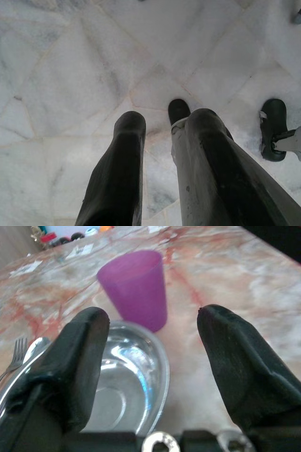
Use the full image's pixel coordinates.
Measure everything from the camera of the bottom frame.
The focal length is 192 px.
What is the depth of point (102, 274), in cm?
20.0
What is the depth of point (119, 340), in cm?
18.6
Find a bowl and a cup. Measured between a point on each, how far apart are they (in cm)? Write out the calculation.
Bowl: pixel (127, 386), depth ≈ 16.7 cm
Cup: pixel (137, 282), depth ≈ 17.5 cm
Difference in the image plane ≈ 9.3 cm
Depth difference = 17.5 − 16.7 = 0.8 cm
Straight-line distance = √(difference in the image plane² + depth difference²) = √(9.3² + 0.8²) = 9.3 cm
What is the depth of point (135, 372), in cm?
17.6
